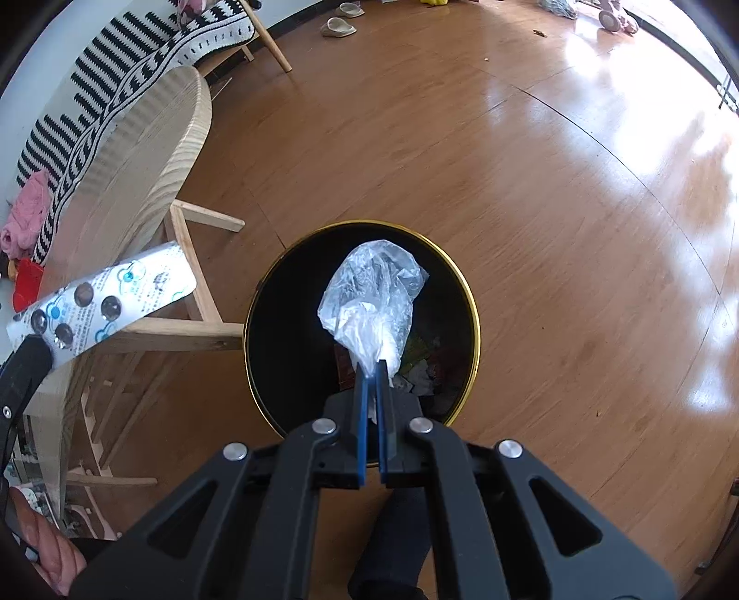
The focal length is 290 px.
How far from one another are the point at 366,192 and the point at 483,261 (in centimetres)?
29.9

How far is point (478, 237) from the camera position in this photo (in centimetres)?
51.0

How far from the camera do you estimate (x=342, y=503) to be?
0.458 metres

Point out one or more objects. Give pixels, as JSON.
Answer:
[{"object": "blister pack", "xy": [106, 300]}, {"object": "crumpled clear plastic bag", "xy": [374, 295]}]

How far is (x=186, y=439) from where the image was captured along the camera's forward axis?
58.9 cm

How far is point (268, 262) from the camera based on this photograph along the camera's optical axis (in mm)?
635

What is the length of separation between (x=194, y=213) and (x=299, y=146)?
0.360 m

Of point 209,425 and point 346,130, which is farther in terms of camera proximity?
point 346,130

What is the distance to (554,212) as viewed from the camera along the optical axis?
475mm

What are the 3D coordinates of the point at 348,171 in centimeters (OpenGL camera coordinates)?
(-5.4, 31.9, -63.4)

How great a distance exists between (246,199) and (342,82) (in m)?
0.531

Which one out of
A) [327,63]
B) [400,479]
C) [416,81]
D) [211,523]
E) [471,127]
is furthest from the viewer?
[327,63]

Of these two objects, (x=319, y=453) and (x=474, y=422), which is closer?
(x=319, y=453)

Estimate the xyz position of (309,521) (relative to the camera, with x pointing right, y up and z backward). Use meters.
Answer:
(-0.014, -0.050, -0.050)

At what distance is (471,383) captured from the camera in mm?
225

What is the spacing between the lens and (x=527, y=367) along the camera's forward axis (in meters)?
0.433

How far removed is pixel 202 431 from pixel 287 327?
485mm

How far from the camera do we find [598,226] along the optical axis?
43.8 cm
